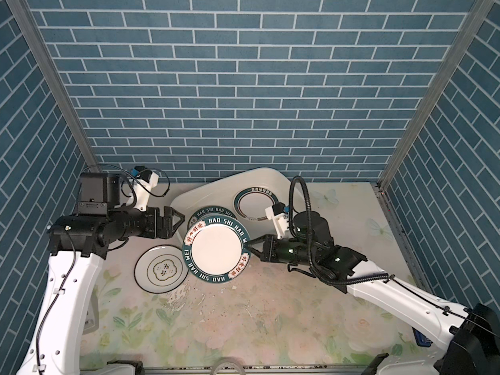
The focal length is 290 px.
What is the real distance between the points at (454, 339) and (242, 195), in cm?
85.3
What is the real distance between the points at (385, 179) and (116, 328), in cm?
116.0
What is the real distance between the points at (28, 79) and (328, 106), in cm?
91.0
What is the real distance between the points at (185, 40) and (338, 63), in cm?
46.2
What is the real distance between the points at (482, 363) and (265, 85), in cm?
84.8
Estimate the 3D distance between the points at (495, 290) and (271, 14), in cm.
91.8
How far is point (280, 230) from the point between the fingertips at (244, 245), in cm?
11.0
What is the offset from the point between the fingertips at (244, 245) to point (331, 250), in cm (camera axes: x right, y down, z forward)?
17.7, -0.7, -14.9
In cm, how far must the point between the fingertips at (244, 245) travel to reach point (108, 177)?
38.2
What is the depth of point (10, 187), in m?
0.745
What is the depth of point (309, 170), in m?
1.221
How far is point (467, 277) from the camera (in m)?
0.830
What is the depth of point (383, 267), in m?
1.008
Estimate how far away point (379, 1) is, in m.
0.768
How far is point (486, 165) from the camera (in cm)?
77.1
